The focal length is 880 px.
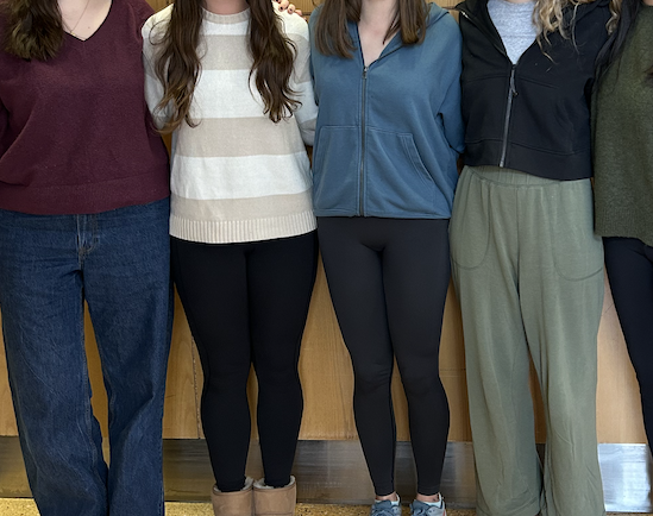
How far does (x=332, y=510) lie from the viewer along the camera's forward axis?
8.66 feet

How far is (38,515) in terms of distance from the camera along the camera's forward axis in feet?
8.92

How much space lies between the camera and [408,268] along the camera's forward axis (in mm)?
2134

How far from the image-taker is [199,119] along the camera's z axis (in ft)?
7.04

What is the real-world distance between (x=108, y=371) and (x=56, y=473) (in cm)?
28

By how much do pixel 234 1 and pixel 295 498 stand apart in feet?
4.45

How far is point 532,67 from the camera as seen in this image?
1976 millimetres

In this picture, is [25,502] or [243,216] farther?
[25,502]

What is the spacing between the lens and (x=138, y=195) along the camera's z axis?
217cm

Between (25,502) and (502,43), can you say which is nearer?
(502,43)

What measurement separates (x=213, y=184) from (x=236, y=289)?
0.27 metres

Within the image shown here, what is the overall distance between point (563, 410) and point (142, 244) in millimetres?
1103

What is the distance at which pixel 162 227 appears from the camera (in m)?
2.24

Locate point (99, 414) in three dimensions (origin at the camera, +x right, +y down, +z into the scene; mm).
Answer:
(-681, 469, 2710)

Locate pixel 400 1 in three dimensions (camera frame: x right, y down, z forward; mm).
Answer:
(175, -607, 2057)

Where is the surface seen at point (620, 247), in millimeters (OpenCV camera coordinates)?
(685, -23, 2014)

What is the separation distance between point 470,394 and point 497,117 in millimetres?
700

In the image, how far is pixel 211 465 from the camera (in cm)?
263

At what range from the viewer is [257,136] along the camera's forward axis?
7.05 ft

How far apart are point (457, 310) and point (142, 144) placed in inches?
38.3
